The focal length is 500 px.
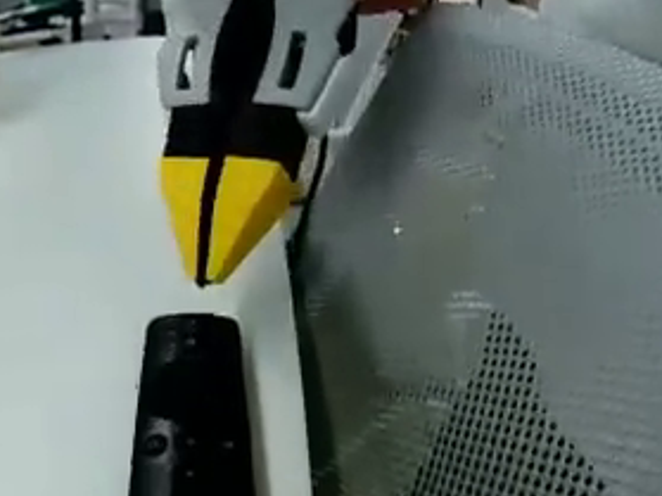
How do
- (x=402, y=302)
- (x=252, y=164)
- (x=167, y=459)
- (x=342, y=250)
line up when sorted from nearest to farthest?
(x=167, y=459)
(x=252, y=164)
(x=402, y=302)
(x=342, y=250)

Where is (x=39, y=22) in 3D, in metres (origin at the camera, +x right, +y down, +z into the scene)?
(-0.947, -0.868, 1.444)

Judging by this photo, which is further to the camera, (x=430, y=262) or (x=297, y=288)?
(x=297, y=288)

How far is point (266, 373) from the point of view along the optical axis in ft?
0.627

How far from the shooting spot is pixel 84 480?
132mm

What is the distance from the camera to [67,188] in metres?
0.324

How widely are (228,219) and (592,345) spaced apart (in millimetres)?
124

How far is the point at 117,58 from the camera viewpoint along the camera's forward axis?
3.051ft

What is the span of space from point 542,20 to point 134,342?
21.4cm

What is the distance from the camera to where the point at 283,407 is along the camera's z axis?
0.581ft

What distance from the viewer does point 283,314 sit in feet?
0.742

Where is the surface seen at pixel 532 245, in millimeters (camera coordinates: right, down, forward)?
(66, -4, 154)

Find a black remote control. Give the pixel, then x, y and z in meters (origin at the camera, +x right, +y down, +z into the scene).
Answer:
[188, 480], at (-0.035, 0.060, 0.115)

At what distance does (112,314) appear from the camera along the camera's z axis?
20.8cm

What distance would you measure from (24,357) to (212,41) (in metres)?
0.152

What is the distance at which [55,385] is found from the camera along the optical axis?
165 mm

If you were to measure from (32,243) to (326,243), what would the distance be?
169 millimetres

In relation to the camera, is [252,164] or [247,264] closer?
[252,164]
